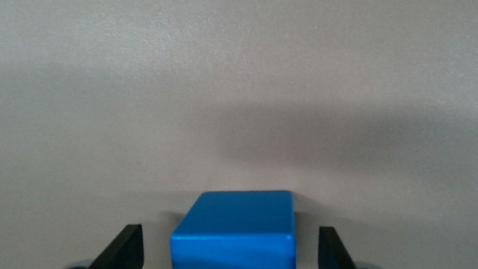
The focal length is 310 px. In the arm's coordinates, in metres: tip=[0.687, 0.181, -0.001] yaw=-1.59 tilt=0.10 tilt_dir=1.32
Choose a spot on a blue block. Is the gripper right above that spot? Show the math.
Blue block: at (234, 249)
Where the gripper would land: (234, 234)
Error right in the picture ≈ 0.008 m
Error up in the picture ≈ 0.016 m (measured parallel to the ground, though from here the point appears below the landing spot)
Picture right, in the arm's axes = (cos(yaw), sin(yaw)) = (cos(-1.59), sin(-1.59)) = (-0.019, -1.000)
Picture up, in the arm's axes = (-sin(yaw), cos(yaw)) = (1.000, -0.019)
Move = error right × picture right + error up × picture up = 0.008 × (-0.019, -1.000) + 0.016 × (1.000, -0.019) = (0.016, -0.008) m
New position = tip + move = (0.687, 0.181) + (0.016, -0.008) = (0.703, 0.173) m
Length of the move = √(0.016² + (-0.008)²) = 0.018 m
Lined up (within 0.02 m)? 0.018 < 0.02, so yes
